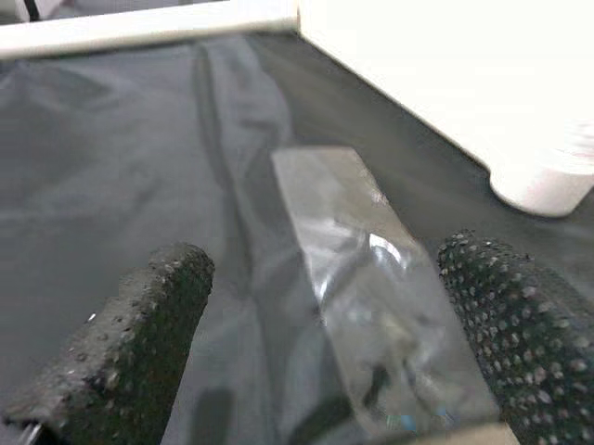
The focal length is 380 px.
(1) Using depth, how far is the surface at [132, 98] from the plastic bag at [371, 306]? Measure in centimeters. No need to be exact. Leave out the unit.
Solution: 27
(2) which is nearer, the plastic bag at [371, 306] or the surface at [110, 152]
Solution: plastic bag at [371, 306]
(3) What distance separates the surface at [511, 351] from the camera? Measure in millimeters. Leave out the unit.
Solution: 73
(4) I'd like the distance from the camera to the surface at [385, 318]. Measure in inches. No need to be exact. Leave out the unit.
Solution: 7
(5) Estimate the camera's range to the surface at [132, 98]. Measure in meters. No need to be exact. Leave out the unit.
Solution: 0.33
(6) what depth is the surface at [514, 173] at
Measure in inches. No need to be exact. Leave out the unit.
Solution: 10
